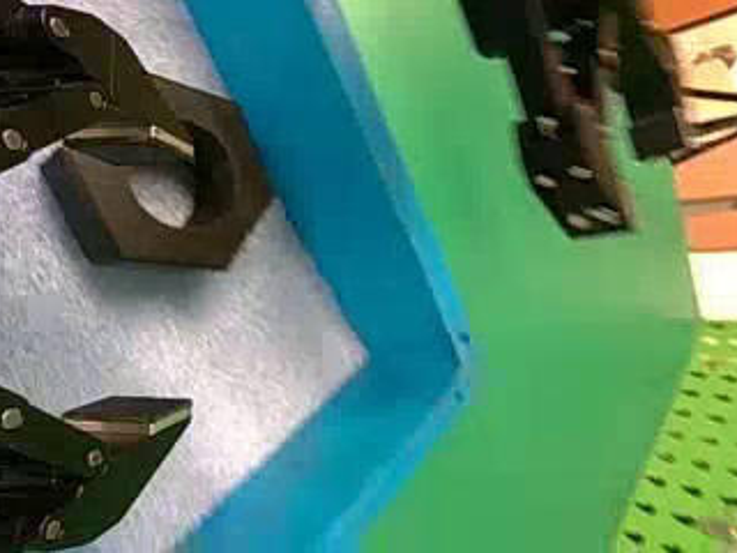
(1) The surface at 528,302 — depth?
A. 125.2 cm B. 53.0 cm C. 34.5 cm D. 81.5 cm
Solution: B
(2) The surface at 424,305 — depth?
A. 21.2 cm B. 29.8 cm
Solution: B
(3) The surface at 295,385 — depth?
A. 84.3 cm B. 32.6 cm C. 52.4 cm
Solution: B
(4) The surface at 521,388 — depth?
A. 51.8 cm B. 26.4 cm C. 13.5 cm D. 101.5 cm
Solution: A
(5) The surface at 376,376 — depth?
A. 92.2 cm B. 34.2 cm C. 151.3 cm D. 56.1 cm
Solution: B
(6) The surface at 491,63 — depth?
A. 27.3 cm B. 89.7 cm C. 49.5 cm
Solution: C
